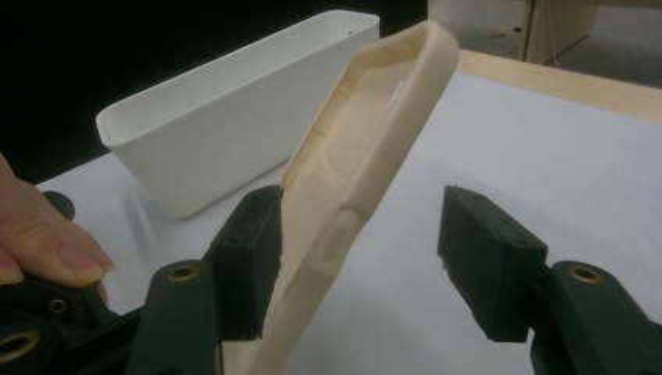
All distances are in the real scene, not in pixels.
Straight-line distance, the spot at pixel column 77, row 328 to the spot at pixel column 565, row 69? Approx. 2.005 metres.
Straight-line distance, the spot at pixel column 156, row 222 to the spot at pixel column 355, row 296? Approx. 0.216 metres.
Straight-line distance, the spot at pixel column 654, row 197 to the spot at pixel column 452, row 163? Approx. 0.138 metres.
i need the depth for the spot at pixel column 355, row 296 Approx. 0.227 metres.
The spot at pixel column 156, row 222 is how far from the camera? Approx. 0.330 metres.
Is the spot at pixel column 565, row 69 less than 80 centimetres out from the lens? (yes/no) No.
